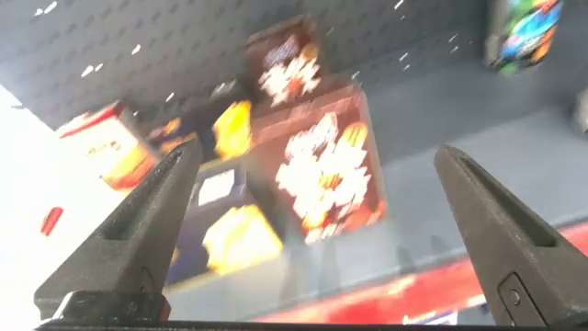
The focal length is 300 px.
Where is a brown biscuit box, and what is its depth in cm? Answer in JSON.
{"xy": [315, 152], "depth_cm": 24.0}
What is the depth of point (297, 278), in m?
0.303
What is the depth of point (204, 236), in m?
0.289
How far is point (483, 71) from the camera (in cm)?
43.2
